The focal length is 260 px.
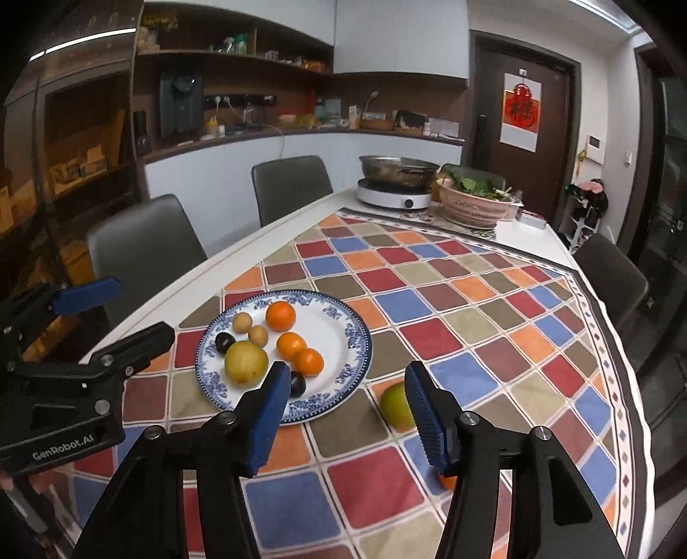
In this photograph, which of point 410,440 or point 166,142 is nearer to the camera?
point 410,440

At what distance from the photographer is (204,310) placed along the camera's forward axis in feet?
1.22

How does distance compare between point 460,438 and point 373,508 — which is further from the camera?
point 373,508

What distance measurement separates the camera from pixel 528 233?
2.404 ft

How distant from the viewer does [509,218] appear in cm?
81.1

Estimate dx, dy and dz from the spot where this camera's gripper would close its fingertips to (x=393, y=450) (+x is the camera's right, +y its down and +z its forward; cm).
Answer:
(4.1, 10.8, 8.7)

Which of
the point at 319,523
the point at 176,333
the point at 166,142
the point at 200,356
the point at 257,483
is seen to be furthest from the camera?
the point at 166,142

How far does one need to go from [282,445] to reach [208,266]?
0.40m

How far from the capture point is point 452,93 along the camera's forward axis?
4.855ft

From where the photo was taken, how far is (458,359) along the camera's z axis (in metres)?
0.31

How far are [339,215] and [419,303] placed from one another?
1.361ft

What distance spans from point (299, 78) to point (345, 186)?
1.04 meters

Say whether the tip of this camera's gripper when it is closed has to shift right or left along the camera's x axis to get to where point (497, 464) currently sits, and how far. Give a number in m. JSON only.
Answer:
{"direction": "right", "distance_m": 0.041}

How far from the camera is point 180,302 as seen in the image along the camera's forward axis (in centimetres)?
38.7

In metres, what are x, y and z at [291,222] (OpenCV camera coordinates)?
(-0.148, -0.196, 0.673)

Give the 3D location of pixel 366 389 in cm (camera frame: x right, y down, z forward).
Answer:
(2.1, 10.0, 27.4)

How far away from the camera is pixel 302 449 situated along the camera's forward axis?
0.21 metres

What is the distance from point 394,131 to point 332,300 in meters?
1.86

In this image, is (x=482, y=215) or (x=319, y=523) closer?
(x=319, y=523)

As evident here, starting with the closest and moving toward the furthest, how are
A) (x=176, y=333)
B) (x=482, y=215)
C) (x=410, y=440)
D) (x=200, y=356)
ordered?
(x=410, y=440) → (x=200, y=356) → (x=176, y=333) → (x=482, y=215)

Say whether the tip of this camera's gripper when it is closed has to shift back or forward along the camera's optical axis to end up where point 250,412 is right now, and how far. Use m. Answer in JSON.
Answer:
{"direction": "back", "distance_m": 0.048}

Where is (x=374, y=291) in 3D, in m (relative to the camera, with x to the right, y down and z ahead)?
(0.043, -0.008, 0.423)

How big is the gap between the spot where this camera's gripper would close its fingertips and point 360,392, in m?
0.16

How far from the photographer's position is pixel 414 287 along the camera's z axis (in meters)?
0.43

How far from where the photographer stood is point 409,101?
164.8 centimetres

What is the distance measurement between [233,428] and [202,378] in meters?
0.23

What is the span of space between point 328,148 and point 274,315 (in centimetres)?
164.3
